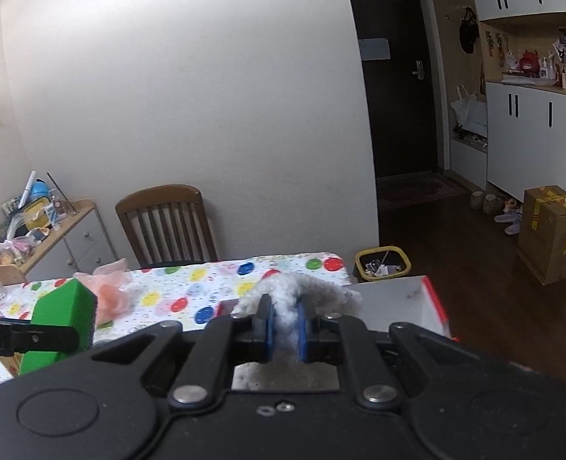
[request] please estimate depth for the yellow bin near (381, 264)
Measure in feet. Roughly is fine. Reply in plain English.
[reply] About 5 feet.
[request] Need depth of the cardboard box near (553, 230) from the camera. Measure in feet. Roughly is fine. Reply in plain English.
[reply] 4 feet, roughly.
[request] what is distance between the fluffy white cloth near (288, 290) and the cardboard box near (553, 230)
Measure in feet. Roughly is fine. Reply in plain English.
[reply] Straight line: 5 feet.
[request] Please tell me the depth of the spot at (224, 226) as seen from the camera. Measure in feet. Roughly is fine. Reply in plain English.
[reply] About 5 feet from the camera.
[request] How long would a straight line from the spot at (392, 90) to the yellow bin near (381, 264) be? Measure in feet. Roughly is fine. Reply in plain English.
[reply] ~6 feet
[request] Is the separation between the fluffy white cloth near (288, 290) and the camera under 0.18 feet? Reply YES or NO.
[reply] NO
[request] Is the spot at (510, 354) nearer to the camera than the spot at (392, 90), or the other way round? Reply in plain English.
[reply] Pretty sure it's the spot at (510, 354).
